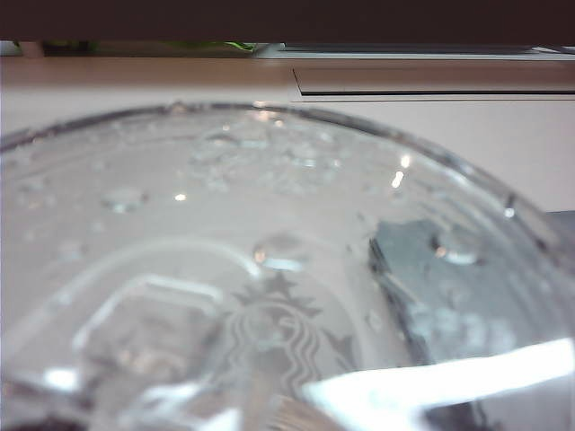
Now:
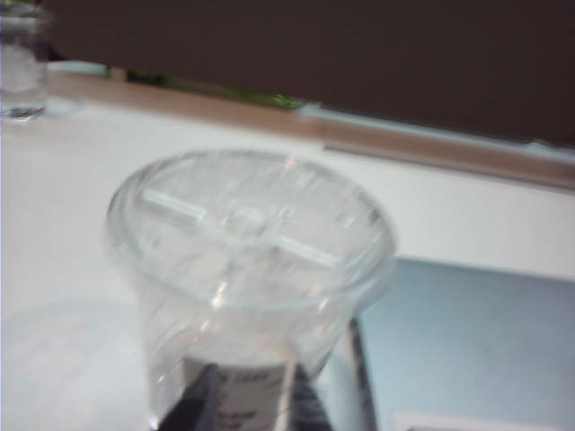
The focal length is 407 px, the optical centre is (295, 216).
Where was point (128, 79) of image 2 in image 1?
[44, 53]
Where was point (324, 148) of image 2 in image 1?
[302, 94]
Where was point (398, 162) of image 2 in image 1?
[392, 96]
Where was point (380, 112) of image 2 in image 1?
[357, 40]
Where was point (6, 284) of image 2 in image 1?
out of view
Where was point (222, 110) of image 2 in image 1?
[167, 70]
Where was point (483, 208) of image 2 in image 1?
[507, 133]
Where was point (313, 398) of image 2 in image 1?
on the gripper
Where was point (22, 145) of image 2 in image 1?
out of view
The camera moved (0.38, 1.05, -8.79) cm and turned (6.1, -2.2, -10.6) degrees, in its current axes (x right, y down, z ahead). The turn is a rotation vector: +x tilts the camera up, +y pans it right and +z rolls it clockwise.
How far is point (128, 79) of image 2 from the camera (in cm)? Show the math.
Same point in image 1: (44, 53)
Lens distortion: small
With the camera's turn undone = (44, 53) rotated by (-6.1, 2.2, 10.6) degrees = (103, 65)
Disparity in x = 103 − 128 = -25 px
Pixels from centre = 103 − 295 = -192 px
Depth = (focal length × move right − pixels from centre × move ahead) ÷ disparity = (407 × 0.38 − (-192) × (-8.79)) ÷ (-25) = (154.66 − 1687.68) ÷ (-25) = -1533.02 ÷ (-25) = 61.3 cm
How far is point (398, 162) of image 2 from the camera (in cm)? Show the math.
Same point in image 1: (392, 96)
Lens distortion: small
With the camera's turn undone = (392, 96) rotated by (-6.1, 2.2, 10.6) degrees = (422, 161)
Disparity in x = 422 − 398 = 24 px
Pixels from centre = 422 − 295 = 127 px
Depth = (focal length × move right − pixels from centre × move ahead) ÷ disparity = (407 × 0.38 − 127 × (-8.79)) ÷ 24 = (154.66 − (-1116.33)) ÷ 24 = 1270.99 ÷ 24 = 53.0 cm
